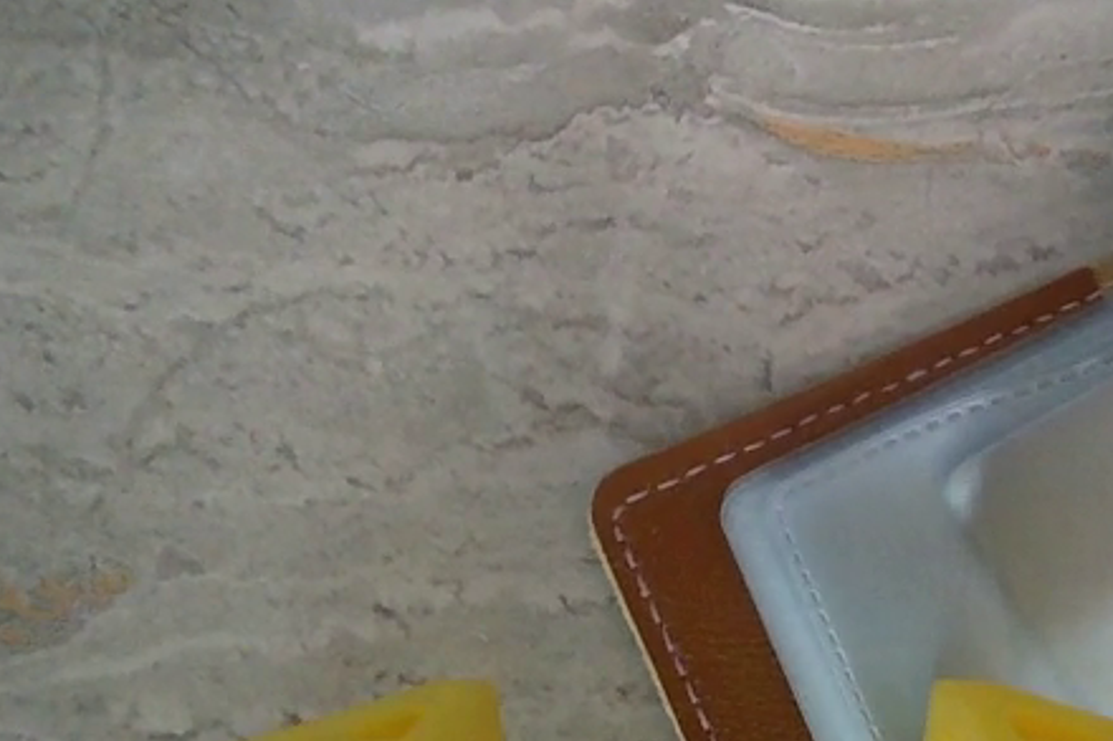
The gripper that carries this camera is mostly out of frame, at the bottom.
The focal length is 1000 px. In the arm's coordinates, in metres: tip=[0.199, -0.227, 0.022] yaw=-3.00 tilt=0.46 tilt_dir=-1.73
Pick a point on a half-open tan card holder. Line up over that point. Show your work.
Half-open tan card holder: pixel (775, 689)
Where the gripper would land: (703, 707)
Error right in the image ≈ 0.007 m
Error up in the image ≈ 0.001 m
Image right, in the arm's axes = (cos(yaw), sin(yaw)) = (cos(-3.00), sin(-3.00)) = (-0.990, -0.141)
Image up, in the arm's axes = (-sin(yaw), cos(yaw)) = (0.141, -0.990)
Move = error right · image right + error up · image up = 0.007 · (-0.990, -0.141) + 0.001 · (0.141, -0.990) = (-0.007, -0.002) m
Goal = tip + move = (0.199, -0.227) + (-0.007, -0.002) = (0.192, -0.229) m
Length of the move = √((-0.007)² + (-0.002)²) = 0.007 m
Lined up before moving (within 0.02 m)? 0.007 < 0.02, so yes
